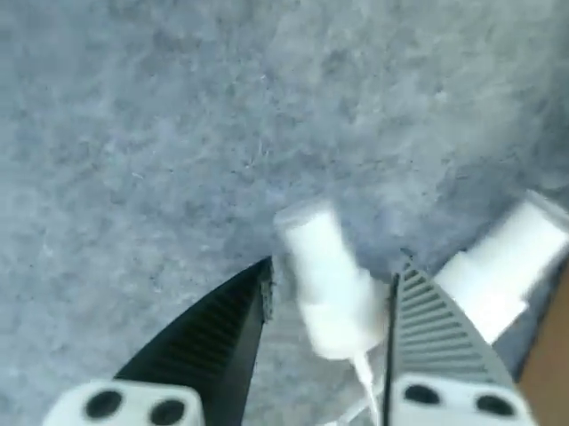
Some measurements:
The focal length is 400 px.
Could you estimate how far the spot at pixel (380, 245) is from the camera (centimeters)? Somewhere near 12.0 centimeters.
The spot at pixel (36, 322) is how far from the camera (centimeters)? That's 13.2 centimeters.
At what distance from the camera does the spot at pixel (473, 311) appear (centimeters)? Depth: 10.5 centimeters.
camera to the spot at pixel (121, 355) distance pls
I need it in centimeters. Close to 13.5 centimeters.
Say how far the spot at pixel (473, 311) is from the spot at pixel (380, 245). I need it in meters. About 0.030 meters apart.
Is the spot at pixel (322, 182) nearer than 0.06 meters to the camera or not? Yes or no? no
